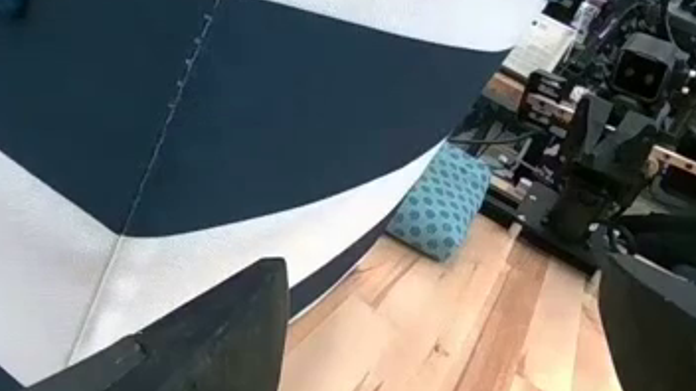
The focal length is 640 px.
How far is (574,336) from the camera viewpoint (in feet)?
1.859

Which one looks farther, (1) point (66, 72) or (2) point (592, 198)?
(2) point (592, 198)

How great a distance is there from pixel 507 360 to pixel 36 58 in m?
0.417

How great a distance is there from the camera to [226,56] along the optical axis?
5.21 inches

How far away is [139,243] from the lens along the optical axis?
157 mm

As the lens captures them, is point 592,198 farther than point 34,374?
Yes

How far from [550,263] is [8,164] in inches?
24.98

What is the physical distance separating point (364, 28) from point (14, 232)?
0.337 ft

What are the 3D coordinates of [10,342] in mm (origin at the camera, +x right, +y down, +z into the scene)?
(-92, 40, 183)

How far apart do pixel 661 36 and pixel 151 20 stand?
0.580 metres

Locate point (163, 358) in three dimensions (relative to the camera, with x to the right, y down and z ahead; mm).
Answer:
(-20, 18, 71)

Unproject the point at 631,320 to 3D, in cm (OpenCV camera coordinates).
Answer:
(4.2, 1.9, 9.3)

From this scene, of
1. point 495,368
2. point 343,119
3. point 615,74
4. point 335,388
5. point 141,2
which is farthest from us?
point 615,74

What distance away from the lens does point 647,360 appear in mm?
89

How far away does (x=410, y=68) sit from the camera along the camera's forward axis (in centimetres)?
20.5

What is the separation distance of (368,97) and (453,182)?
44.9cm

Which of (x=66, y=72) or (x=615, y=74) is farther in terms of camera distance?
(x=615, y=74)

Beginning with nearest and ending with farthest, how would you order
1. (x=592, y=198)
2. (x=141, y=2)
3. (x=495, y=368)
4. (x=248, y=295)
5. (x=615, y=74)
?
(x=248, y=295), (x=141, y=2), (x=495, y=368), (x=615, y=74), (x=592, y=198)

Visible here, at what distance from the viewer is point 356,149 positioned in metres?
0.224

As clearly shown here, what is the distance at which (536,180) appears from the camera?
90.9cm

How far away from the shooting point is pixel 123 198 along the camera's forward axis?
148 millimetres

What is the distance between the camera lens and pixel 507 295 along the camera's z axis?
1.925 ft

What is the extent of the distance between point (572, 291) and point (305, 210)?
1.648ft
